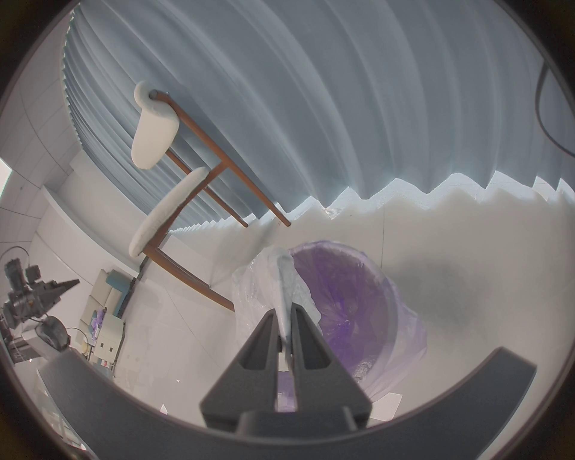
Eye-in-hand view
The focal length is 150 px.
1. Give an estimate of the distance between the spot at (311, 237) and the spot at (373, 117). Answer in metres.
0.445m
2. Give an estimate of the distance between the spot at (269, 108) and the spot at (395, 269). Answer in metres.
0.554m
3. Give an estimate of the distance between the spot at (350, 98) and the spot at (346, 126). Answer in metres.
0.075m
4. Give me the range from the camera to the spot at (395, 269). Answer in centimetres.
35.1cm
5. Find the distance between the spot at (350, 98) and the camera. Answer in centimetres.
29.5cm
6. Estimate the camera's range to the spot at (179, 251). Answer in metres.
1.489m
